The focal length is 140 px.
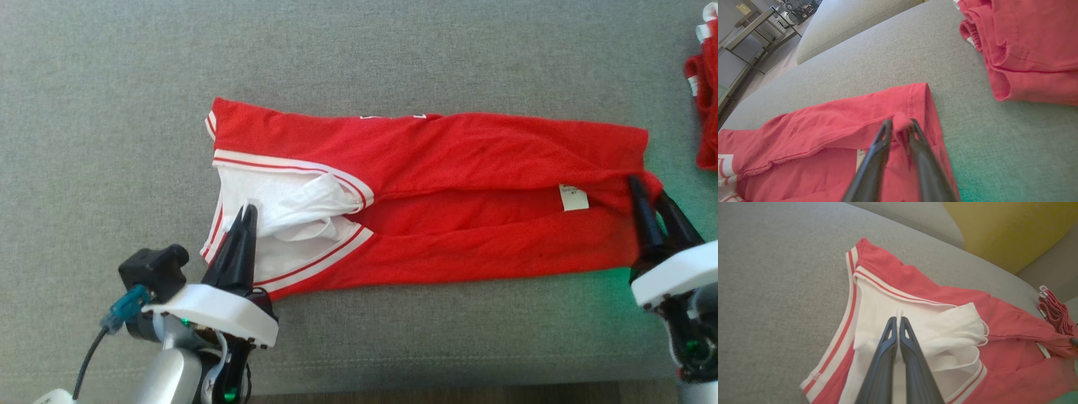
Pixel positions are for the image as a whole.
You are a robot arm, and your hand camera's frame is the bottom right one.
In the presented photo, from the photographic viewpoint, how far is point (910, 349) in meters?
0.076

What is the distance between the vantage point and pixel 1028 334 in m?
0.201

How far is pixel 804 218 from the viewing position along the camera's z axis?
19.3 centimetres

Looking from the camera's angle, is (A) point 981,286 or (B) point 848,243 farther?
(A) point 981,286

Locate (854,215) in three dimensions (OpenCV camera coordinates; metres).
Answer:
(-0.081, -0.178, 0.256)

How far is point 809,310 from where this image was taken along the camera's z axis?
126 millimetres

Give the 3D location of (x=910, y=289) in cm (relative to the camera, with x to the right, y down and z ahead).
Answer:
(1.5, -2.4, 16.9)

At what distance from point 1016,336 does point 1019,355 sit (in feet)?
0.094

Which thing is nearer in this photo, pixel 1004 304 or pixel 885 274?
pixel 885 274

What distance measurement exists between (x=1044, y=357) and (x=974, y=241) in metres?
0.561

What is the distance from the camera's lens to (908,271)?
172 millimetres

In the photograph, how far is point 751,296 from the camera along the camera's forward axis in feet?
0.370

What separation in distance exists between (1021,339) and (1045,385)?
6.9 centimetres

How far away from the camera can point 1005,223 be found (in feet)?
1.663

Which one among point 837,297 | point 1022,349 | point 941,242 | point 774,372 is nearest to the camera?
point 774,372

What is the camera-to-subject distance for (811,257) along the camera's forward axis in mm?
157

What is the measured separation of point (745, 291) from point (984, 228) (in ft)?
2.499

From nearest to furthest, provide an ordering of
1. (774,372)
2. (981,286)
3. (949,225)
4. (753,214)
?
(774,372), (753,214), (981,286), (949,225)

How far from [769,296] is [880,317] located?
0.102 metres

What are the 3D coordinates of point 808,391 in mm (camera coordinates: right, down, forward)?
(-65, 61, 97)

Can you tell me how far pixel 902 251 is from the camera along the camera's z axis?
235mm

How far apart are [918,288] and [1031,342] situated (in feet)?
0.738

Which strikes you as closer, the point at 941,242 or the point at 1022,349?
the point at 1022,349
